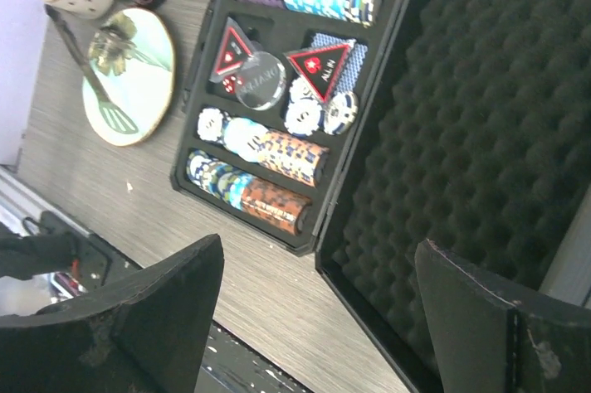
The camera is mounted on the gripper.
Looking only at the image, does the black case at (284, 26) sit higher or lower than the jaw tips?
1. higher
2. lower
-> 1. higher
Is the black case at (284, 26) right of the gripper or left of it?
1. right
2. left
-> 2. left
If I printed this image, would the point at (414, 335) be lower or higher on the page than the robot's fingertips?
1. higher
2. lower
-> 2. lower
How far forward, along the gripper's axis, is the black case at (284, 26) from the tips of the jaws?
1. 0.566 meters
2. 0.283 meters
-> 2. 0.283 meters
